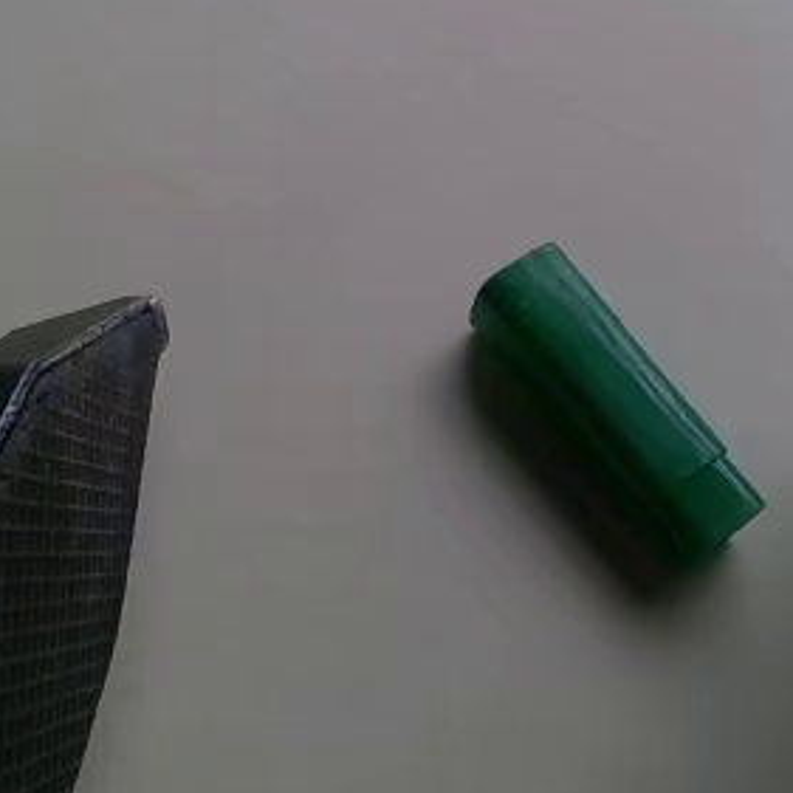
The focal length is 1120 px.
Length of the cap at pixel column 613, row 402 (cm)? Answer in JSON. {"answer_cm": 3.2}
